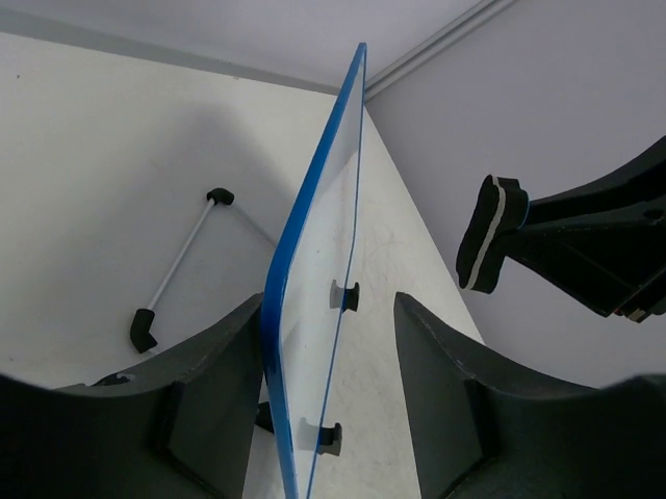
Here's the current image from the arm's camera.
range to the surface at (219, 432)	86 mm
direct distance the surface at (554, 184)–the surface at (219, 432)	806 mm
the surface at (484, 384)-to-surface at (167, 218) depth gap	223 mm
